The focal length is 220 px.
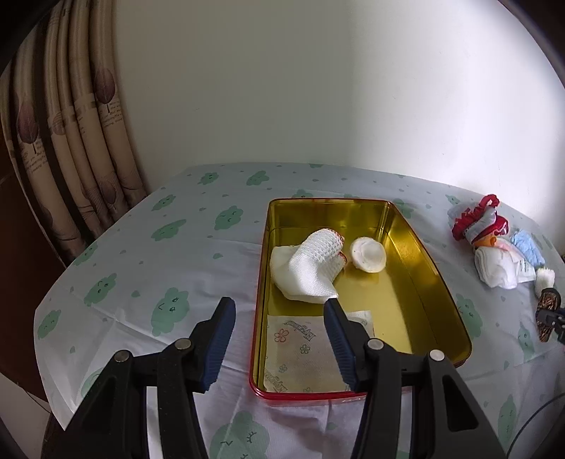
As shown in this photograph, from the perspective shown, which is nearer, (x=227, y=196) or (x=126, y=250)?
(x=126, y=250)

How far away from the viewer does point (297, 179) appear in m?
0.449

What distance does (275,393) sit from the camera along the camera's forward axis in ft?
0.358

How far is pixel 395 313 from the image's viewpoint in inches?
7.82

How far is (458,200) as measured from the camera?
37.9cm

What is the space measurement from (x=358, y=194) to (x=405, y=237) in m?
0.175

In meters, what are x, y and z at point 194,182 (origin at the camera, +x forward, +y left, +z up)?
(0.479, 0.203, 0.145)

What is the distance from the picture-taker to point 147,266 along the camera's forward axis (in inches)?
10.35

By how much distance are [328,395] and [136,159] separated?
0.858 metres

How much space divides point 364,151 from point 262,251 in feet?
1.294

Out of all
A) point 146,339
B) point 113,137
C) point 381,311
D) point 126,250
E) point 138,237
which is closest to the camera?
point 146,339

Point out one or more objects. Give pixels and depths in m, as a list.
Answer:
- white waffle-knit sock (311,272): 0.195 m
- flowered flat sachet (300,357): 0.158 m

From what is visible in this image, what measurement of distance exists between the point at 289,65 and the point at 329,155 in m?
0.239

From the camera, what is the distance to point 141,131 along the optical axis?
0.551 m

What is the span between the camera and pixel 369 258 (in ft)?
0.752

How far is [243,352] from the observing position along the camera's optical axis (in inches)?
6.81

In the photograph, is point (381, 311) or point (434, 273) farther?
point (381, 311)

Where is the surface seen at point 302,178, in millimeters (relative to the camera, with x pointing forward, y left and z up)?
(450, -52, 138)
